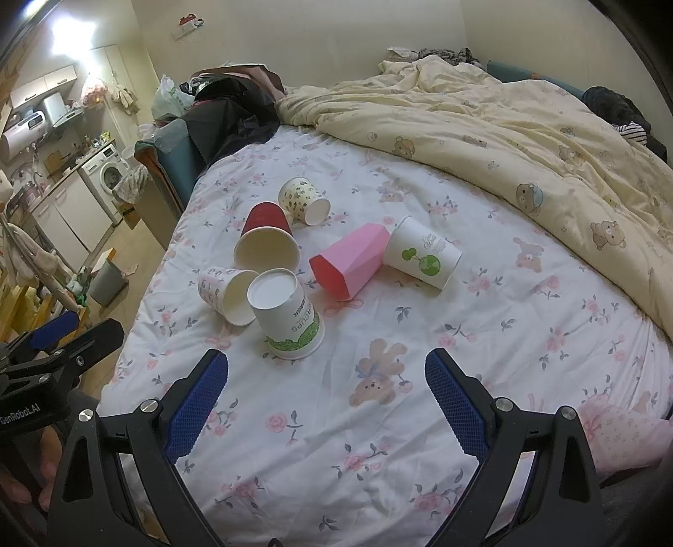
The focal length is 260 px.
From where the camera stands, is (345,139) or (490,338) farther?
(345,139)

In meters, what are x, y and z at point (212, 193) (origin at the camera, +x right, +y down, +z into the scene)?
(-0.274, -0.207, 0.557)

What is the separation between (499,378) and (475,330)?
64 mm

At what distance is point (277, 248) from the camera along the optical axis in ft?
1.09

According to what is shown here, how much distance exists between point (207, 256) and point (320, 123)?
1.844 ft

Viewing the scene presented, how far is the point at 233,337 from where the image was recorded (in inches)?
12.00

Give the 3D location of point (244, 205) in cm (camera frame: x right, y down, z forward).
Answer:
(-17.3, -15.8, 51.3)

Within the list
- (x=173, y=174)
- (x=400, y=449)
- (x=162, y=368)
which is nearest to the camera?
(x=400, y=449)

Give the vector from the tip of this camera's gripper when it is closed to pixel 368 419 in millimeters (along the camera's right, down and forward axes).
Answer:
(37, 91, 81)

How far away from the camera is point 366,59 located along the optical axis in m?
1.13

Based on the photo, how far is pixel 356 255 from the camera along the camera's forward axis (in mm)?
288

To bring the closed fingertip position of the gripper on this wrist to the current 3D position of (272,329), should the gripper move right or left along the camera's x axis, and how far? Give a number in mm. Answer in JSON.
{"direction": "left", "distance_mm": 53}

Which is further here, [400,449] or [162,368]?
[162,368]

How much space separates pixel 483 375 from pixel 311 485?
19.0 centimetres

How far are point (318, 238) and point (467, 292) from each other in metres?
0.23

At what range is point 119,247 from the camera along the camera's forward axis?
1668 millimetres

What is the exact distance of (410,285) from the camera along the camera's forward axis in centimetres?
30.8

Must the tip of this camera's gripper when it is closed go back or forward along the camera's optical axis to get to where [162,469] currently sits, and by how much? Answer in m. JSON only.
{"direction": "back", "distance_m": 0.086}

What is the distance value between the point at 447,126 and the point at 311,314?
1.645 feet

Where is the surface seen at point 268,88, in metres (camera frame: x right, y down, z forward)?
(-0.284, -0.953, 1.007)

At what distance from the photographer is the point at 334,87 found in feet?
3.54

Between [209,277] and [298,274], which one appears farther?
[298,274]

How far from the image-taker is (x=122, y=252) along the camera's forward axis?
1579 millimetres

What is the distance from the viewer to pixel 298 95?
848 mm

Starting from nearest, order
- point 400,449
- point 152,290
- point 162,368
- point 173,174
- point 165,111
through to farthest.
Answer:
point 400,449, point 162,368, point 152,290, point 173,174, point 165,111

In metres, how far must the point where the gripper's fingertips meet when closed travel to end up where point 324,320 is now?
0.17

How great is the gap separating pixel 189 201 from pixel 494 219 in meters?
0.66
